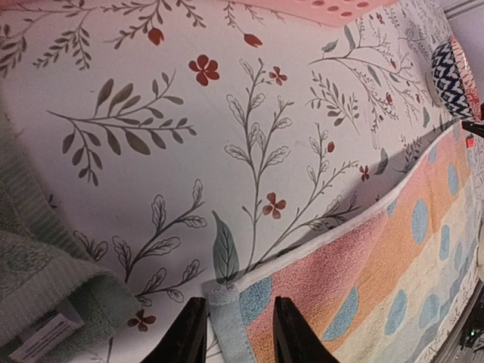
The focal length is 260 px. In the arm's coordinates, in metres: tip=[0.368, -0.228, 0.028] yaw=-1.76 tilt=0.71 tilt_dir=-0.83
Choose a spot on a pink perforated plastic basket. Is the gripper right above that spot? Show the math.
Pink perforated plastic basket: at (333, 13)
Going straight down, the gripper lands at: (217, 290)
Offset right in the picture: about 0.076 m
Offset up in the picture: about 0.171 m
Picture right, in the arm's axes = (cos(yaw), sin(yaw)) = (cos(-1.76), sin(-1.76)) = (-0.188, -0.982)
Picture up, in the arm's axes = (-sin(yaw), cos(yaw)) = (0.982, -0.188)
Move = offset right * picture right + offset up * picture up = 0.076 * (-0.188, -0.982) + 0.171 * (0.982, -0.188) = (0.154, -0.107) m
Target = tip + move = (0.368, -0.228) + (0.154, -0.107) = (0.522, -0.335) m
Length of the move = sqrt(0.154^2 + (-0.107)^2) = 0.188 m
Lined up (within 0.02 m)? 0.188 >= 0.02, so no
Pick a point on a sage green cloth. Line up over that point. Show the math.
Sage green cloth: at (46, 268)
Going straight down, the gripper lands at: (217, 290)
Offset right in the picture: about -0.073 m
Offset up in the picture: about 0.019 m
Picture right, in the arm's axes = (cos(yaw), sin(yaw)) = (cos(-1.76), sin(-1.76)) = (-0.188, -0.982)
Picture up, in the arm's axes = (-sin(yaw), cos(yaw)) = (0.982, -0.188)
Move = offset right * picture right + offset up * picture up = -0.073 * (-0.188, -0.982) + 0.019 * (0.982, -0.188) = (0.032, 0.068) m
Target = tip + move = (0.368, -0.228) + (0.032, 0.068) = (0.400, -0.160) m
Length of the move = sqrt(0.032^2 + 0.068^2) = 0.075 m
Lined up before the move (within 0.02 m)? 0.075 >= 0.02, so no
